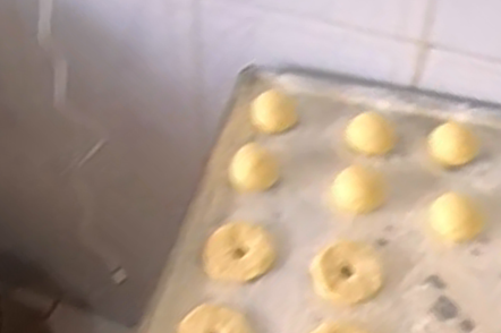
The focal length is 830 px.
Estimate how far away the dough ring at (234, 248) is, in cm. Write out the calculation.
Endpoints: (202, 252), (276, 252)
Actual span ≈ 6.7 cm
Span in the image = 276 - 202 = 74 px
Distance = focal length · actual span / span in the image = 830 · 6.7 / 74 = 75.1 cm
